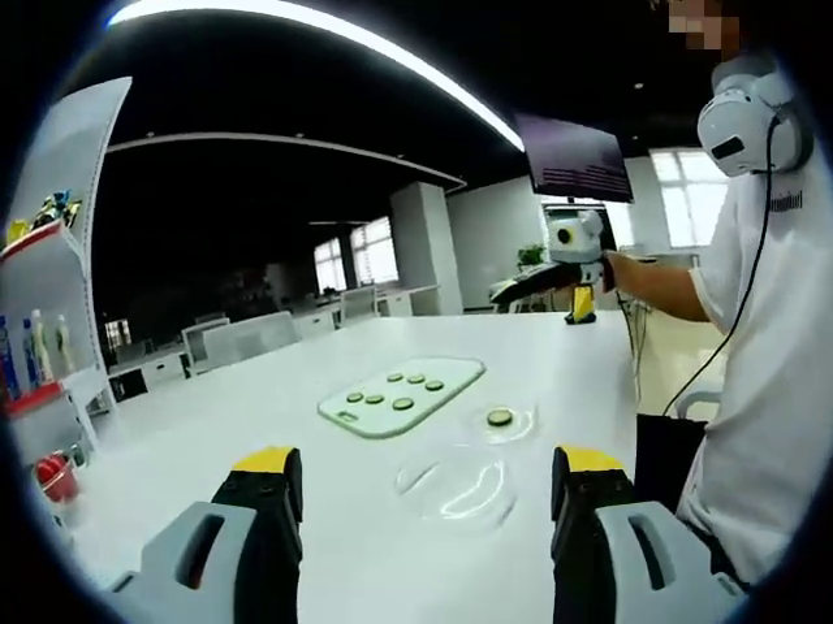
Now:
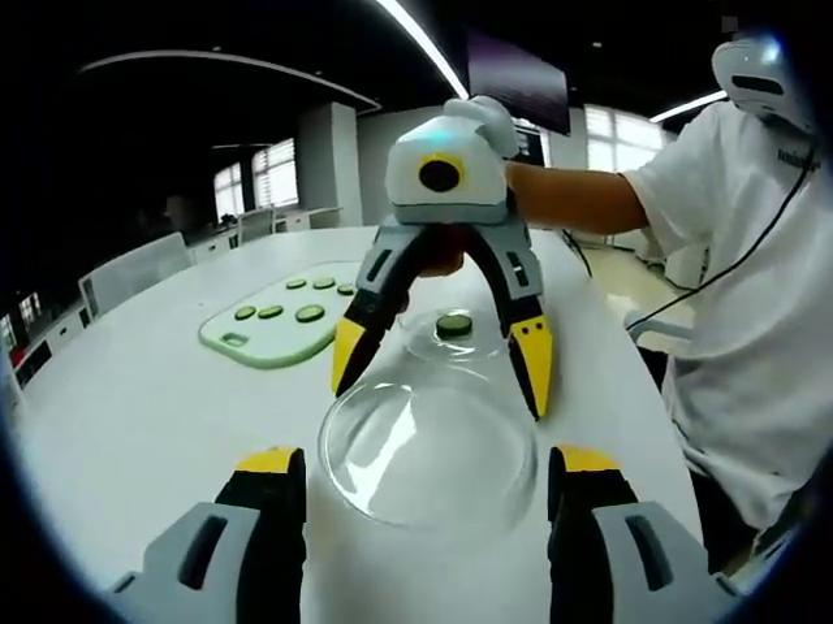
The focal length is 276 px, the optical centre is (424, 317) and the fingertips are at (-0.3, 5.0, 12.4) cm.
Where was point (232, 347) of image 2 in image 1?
[346, 422]
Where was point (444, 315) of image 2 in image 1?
[493, 410]
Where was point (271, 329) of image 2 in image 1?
[376, 412]
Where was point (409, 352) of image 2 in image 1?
[459, 436]
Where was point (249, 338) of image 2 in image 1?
[358, 417]
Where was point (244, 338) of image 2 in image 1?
[355, 416]
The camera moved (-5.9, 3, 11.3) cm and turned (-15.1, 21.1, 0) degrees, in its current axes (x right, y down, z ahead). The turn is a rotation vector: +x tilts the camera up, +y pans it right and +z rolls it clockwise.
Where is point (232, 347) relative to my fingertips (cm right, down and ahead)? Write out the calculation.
Match in image 1: (346, 422)
Lens distortion: too large to triangulate
Estimated depth ≈ 22.0 cm
Right of the camera ≈ -18.7 cm
Down from the camera ≈ 3.0 cm
From the fingertips = (right, down, depth) - fingertips = (-18.7, 3.0, 22.0) - (-0.3, 5.0, 12.4) = (-18.4, -2.0, 9.6) cm
Between the fingers? no
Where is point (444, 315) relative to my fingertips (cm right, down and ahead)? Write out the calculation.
Match in image 1: (493, 410)
Lens distortion: too large to triangulate
Estimated depth ≈ 25.8 cm
Right of the camera = (x - centre x) × depth / focal length = (444 - 424) × 25.8 / 276 = 1.9 cm
Down from the camera = (y - centre y) × depth / focal length = (315 - 317) × 25.8 / 276 = -0.2 cm
From the fingertips = (right, down, depth) - fingertips = (1.9, -0.2, 25.8) - (-0.3, 5.0, 12.4) = (2.2, -5.2, 13.4) cm
Between the fingers? no
